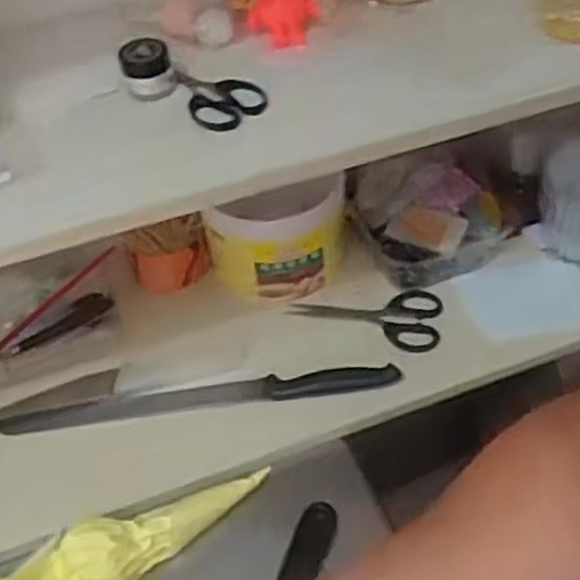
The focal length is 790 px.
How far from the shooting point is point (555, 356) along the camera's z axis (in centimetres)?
76.0

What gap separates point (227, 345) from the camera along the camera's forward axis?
0.788 meters

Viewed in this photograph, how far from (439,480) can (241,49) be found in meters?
0.421

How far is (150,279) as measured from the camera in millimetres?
828

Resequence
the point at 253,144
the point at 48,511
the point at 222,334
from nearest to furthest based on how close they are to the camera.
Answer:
the point at 253,144
the point at 48,511
the point at 222,334

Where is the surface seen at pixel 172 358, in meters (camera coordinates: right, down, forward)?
(-0.112, 0.064, 0.780)

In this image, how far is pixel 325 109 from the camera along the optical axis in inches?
23.20

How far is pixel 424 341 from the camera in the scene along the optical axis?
0.768m

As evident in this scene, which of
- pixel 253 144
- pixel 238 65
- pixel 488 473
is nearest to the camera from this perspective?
pixel 488 473

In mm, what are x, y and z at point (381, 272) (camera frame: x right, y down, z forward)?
(95, -18, 819)

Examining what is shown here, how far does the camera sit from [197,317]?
811 mm

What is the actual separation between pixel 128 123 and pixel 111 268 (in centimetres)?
24.2

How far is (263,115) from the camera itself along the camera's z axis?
0.587m

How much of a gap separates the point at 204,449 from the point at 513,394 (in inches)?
11.50

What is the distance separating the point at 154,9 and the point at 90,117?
0.392 ft

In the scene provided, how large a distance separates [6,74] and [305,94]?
23.5 centimetres

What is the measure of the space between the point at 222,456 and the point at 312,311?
0.560 feet

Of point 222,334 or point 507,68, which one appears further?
point 222,334

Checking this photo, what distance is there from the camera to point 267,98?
60.8cm

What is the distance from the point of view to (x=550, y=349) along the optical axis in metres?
0.762

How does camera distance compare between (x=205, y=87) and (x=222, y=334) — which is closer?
(x=205, y=87)

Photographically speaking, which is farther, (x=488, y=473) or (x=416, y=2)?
(x=416, y=2)

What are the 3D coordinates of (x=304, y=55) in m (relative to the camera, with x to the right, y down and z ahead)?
(0.012, -0.198, 0.654)
